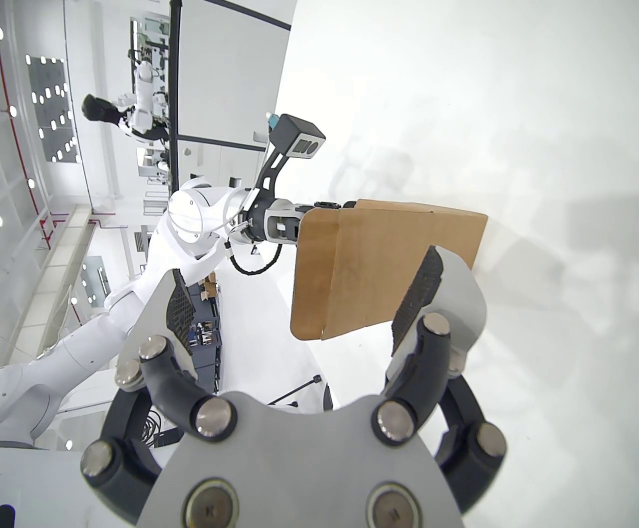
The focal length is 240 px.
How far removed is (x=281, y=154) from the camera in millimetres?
280

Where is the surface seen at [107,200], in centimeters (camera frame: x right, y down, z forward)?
(-433.3, -118.8, 509.5)

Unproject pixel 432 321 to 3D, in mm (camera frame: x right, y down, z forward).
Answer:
(41, 22, 76)

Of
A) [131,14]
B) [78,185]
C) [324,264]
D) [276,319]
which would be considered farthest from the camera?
[78,185]

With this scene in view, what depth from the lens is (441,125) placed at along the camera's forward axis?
0.740 ft

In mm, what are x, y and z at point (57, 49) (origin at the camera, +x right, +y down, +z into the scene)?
(-4361, -3608, 3685)

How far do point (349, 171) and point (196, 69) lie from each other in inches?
23.08

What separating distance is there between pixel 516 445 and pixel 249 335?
3633mm

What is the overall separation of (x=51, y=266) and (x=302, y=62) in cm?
660.4

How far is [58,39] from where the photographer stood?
362.5cm

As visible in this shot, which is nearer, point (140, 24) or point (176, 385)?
point (176, 385)

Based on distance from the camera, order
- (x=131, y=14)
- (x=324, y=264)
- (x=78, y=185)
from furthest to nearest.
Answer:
(x=78, y=185)
(x=131, y=14)
(x=324, y=264)

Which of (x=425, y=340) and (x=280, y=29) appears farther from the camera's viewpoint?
(x=280, y=29)

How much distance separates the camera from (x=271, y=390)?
2808 mm

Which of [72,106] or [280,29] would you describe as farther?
[72,106]

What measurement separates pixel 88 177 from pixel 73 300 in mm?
2535

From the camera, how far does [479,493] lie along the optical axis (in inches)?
2.06

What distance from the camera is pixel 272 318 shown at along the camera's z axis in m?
2.734

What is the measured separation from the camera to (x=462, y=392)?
0.076 m

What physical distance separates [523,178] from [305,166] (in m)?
0.344

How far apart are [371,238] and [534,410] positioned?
19.9 cm

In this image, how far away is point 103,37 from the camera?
3.938 meters

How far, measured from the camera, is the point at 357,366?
13.99 inches
